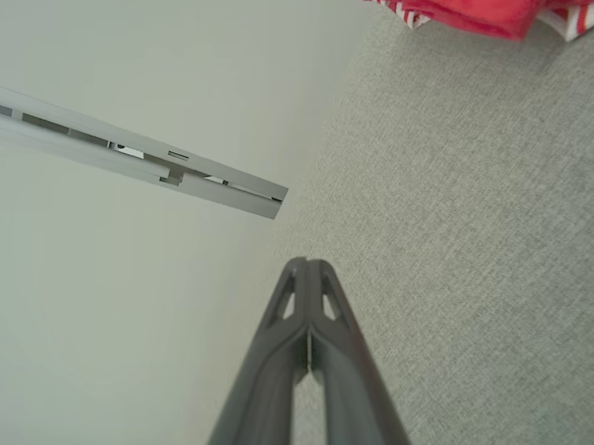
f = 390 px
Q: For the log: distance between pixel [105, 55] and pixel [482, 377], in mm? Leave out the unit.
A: 680
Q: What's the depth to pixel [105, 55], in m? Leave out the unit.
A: 0.62
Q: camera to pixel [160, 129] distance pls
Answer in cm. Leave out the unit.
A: 69
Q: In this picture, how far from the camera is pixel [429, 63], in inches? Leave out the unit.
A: 10
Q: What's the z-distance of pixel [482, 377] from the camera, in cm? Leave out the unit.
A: 15
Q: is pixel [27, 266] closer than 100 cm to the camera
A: Yes
